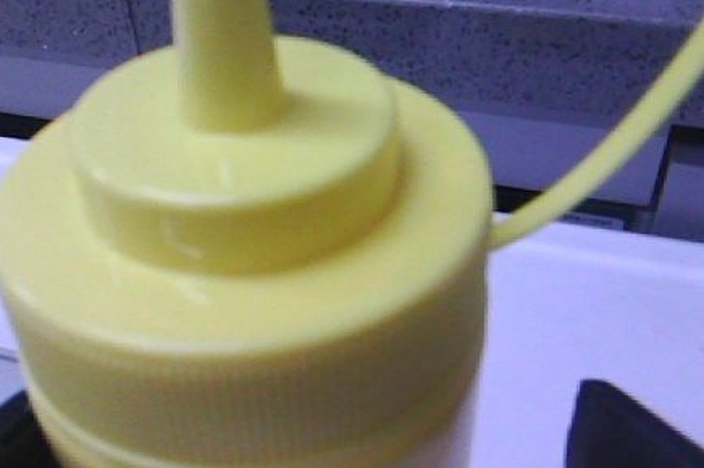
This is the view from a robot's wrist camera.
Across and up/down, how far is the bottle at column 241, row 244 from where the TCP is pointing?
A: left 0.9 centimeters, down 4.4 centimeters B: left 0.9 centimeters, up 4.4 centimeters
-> B
